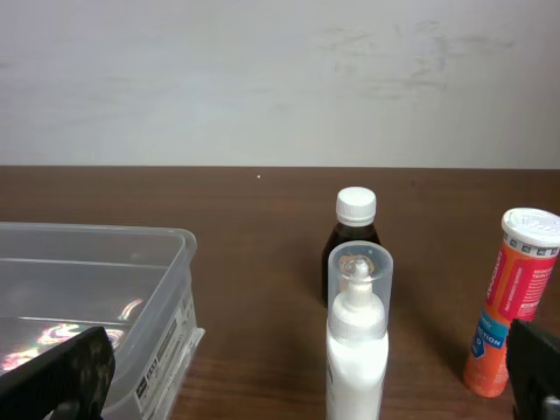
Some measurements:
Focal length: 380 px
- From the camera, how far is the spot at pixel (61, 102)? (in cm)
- Looks like 64.7cm.
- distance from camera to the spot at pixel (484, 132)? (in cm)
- Maybe 57.3cm.
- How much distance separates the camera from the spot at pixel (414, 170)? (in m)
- Around 0.598m.
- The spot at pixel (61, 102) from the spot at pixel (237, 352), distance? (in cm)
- Looks like 56.2cm.
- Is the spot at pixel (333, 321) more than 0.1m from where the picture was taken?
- Yes
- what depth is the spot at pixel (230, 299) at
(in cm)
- Looks like 36.1cm.
